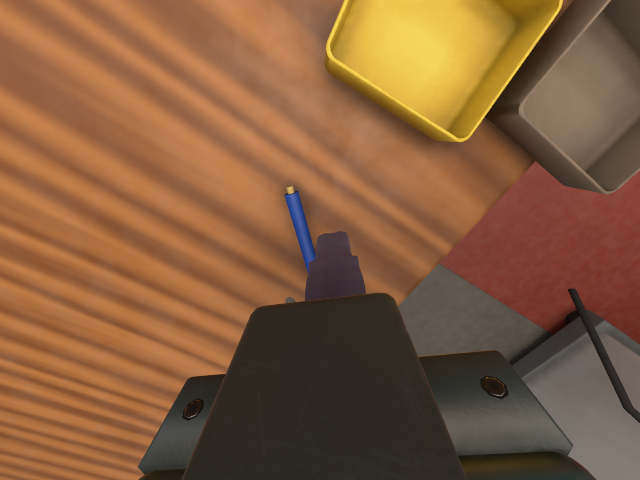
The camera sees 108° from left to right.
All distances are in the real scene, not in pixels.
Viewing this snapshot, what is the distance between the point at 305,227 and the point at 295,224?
1.2 cm

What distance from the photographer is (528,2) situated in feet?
0.591

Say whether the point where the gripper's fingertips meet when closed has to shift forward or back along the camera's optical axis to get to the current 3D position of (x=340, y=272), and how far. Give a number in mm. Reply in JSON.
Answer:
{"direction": "back", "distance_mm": 53}

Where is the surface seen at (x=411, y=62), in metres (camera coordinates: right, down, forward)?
(0.083, -0.161, 0.213)

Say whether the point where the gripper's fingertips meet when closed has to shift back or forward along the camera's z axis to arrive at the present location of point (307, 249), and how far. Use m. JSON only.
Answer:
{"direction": "forward", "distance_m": 0.106}

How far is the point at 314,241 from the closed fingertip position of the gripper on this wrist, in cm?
12.0

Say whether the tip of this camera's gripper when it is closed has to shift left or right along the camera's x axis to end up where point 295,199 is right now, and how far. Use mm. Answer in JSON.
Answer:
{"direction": "left", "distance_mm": 36}

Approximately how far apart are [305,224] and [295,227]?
0.012 meters

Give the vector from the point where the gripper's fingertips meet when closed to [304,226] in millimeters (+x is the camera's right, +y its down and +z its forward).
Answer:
(-27, -17, 96)

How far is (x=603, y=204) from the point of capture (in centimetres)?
107.6

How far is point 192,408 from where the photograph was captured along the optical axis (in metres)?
0.055

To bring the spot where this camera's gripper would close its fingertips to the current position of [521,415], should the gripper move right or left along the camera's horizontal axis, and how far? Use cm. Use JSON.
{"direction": "right", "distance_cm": 2.8}

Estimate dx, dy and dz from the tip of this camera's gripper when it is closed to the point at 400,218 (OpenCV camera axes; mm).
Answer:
(86, -28, 109)

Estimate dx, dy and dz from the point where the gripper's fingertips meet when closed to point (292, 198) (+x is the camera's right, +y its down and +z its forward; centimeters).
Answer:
(-3.9, -4.6, 8.1)

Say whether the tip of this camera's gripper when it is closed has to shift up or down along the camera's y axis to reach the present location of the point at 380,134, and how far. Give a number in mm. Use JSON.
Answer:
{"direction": "up", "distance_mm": 110}

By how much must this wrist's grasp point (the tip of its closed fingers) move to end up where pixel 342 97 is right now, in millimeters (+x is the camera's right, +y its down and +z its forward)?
(12, -140, 57)

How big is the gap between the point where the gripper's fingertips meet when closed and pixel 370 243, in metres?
0.133

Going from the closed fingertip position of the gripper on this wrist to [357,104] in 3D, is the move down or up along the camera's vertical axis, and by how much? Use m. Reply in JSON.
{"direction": "up", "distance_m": 0.134}

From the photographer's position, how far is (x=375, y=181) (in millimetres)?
259

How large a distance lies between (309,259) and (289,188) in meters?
0.086
